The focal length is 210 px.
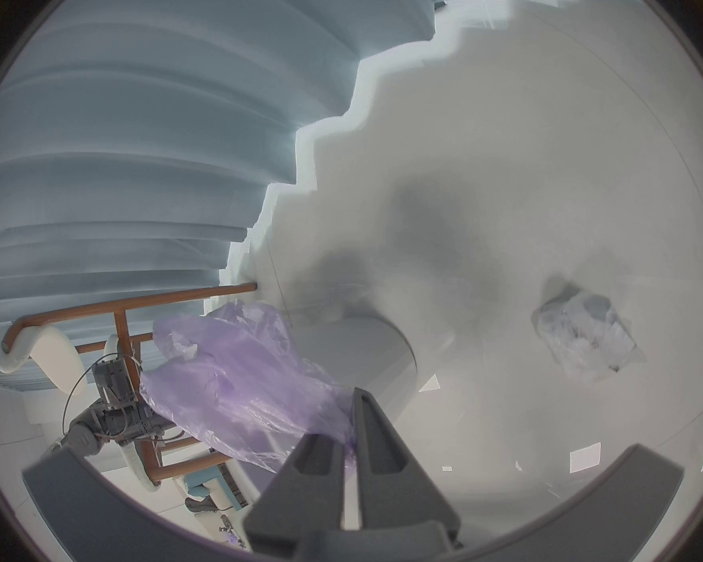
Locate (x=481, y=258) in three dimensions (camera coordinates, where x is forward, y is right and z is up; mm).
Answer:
(222, 157, 28)

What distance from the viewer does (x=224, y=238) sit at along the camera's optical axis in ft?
1.666

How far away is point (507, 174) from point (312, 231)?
0.343 meters

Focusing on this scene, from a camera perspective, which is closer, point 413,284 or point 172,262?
point 413,284

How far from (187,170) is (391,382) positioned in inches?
21.10

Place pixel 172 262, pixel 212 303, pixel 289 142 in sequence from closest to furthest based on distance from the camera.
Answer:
pixel 289 142 < pixel 172 262 < pixel 212 303

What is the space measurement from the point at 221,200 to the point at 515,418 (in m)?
0.682

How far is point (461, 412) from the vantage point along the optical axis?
0.241 m

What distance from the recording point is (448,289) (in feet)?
0.834

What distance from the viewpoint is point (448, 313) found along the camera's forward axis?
0.256m

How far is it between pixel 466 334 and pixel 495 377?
6.9 centimetres

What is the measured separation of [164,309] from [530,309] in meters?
1.274

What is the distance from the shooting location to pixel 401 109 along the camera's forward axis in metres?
0.260

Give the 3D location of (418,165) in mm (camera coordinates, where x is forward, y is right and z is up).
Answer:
(259, 93, 163)

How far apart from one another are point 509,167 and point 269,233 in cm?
52.4

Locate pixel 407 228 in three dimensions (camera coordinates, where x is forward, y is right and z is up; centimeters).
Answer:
(28.3, 8.0, 7.5)

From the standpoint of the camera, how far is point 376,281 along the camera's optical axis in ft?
1.069

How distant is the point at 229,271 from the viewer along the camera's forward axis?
0.735 meters

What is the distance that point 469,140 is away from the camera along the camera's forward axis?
21.0 centimetres

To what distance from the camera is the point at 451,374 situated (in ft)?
0.836

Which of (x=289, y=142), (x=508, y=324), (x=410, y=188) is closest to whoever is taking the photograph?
(x=508, y=324)

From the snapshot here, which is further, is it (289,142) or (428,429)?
(289,142)

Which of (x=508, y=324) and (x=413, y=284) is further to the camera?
(x=413, y=284)
